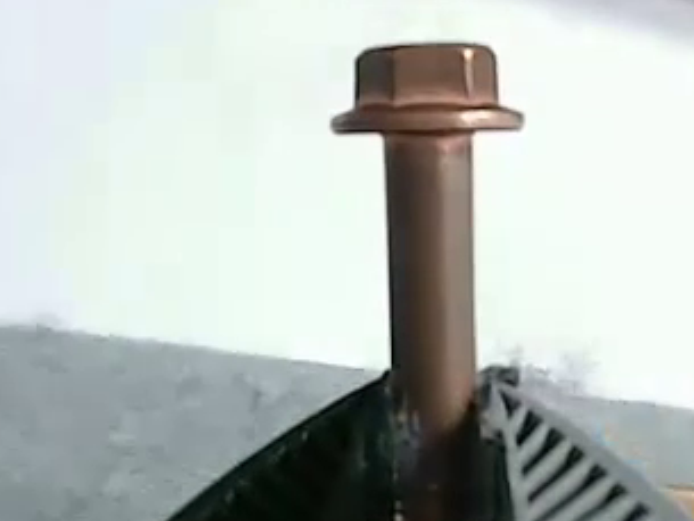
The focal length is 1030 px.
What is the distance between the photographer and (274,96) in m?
0.445

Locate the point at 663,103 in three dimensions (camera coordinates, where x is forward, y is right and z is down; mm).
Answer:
(494, 156, -77)

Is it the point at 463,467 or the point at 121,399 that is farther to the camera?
the point at 121,399

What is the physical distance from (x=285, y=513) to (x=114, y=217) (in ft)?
1.169

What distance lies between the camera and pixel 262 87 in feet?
1.453

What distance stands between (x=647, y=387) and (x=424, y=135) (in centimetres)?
49.1

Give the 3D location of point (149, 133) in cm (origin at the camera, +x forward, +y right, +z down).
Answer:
(43.9, -8.2, -5.3)

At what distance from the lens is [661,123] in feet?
1.637

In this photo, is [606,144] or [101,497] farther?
[606,144]

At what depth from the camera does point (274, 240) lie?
47.1 centimetres

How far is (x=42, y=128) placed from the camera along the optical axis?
428 mm

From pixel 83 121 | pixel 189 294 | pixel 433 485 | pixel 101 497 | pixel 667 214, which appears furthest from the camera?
pixel 667 214

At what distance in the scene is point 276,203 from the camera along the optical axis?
0.465 metres

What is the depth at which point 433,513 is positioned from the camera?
11.2cm

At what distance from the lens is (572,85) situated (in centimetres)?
47.8

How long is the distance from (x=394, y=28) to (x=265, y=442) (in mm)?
188

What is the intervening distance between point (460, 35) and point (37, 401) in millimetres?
240
